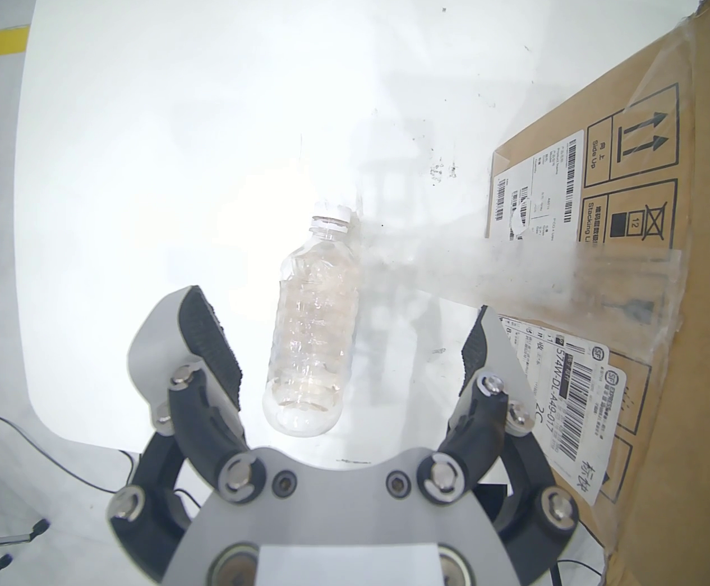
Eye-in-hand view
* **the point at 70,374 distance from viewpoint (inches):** 9.7
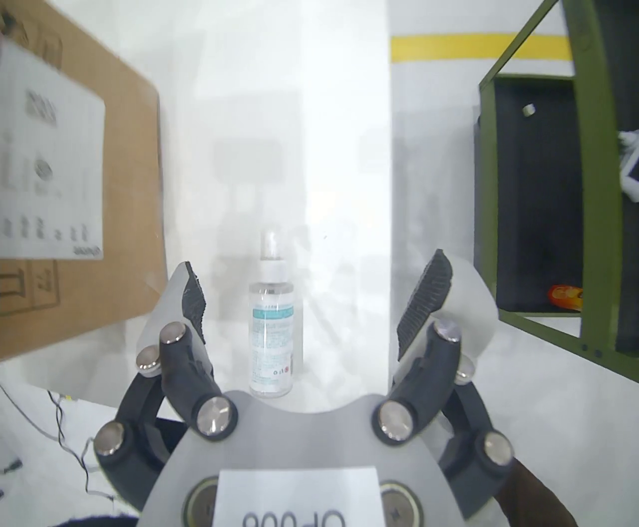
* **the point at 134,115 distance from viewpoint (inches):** 8.6
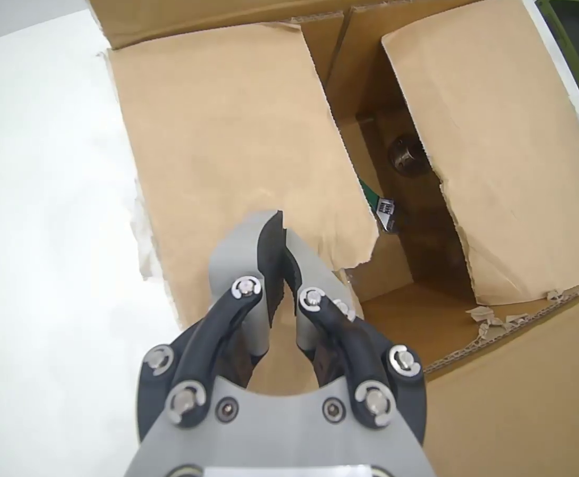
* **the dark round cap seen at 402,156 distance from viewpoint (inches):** 12.2
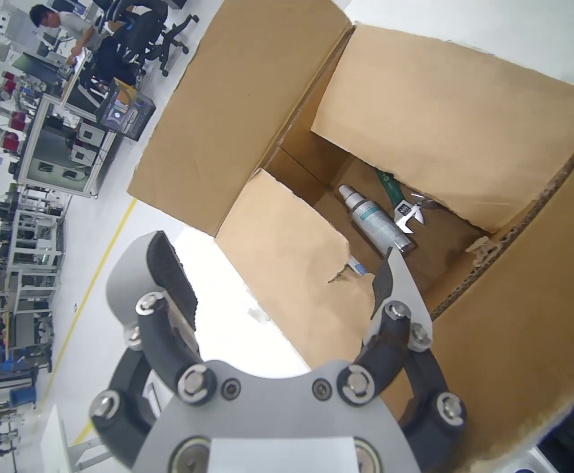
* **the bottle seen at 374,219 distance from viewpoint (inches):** 12.1
